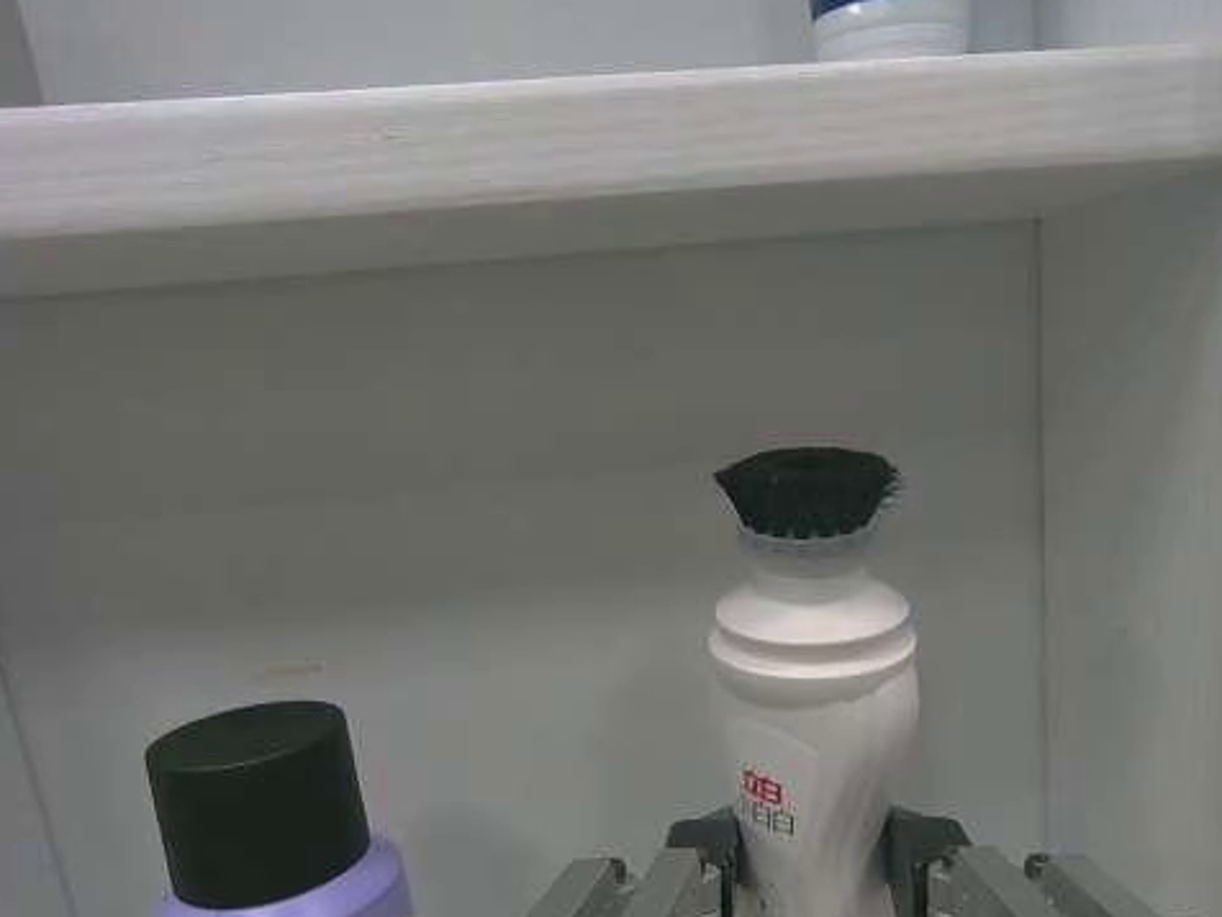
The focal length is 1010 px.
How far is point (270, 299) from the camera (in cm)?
22.6
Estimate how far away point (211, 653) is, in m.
0.249
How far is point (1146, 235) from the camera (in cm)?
19.5
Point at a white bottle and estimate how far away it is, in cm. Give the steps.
Location: (869, 19)
Endpoints: (815, 20), (969, 20)
Apparent size = 969 - 815 = 154 px
Actual size ≈ 3.3 cm
Distance from the camera = focal length × actual size / apparent size = 1010 × 3.3 / 154 = 21.6 cm
